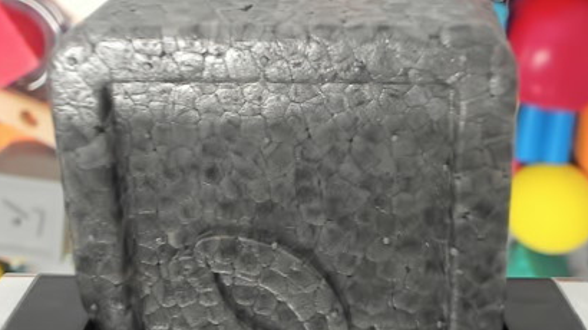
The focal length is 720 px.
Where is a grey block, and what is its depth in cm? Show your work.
Location: (286, 149)
Edge pixels: (68, 213), (505, 213)
Size in pixels = 505 - 68 = 437 px
Physical size ~ 5.2 cm
Distance from the camera = focal length * physical size / size in pixels = 720 * 5.2 / 437 = 8.6 cm
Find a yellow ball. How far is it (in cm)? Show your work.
Location: (554, 217)
Edge pixels: (555, 165), (555, 254)
Size in pixels = 254 - 165 = 89 px
Physical size ~ 6.0 cm
Distance from the camera = focal length * physical size / size in pixels = 720 * 6.0 / 89 = 48.5 cm
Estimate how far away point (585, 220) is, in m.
0.474
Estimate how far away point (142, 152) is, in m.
0.085
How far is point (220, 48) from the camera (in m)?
0.080
